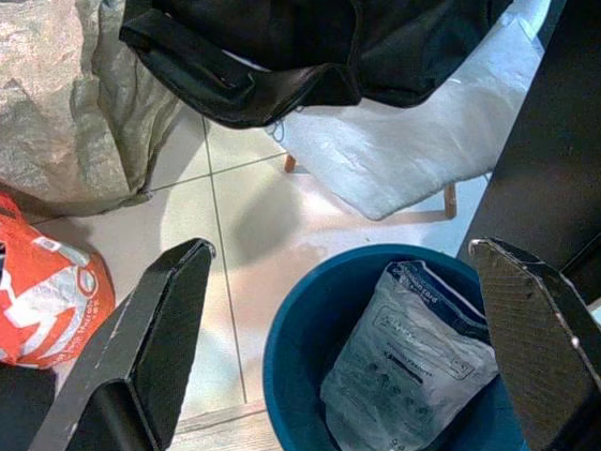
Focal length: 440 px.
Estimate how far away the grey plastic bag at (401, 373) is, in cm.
60.4
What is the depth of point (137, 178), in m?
0.874
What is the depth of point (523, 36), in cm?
51.0
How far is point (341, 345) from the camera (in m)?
0.697
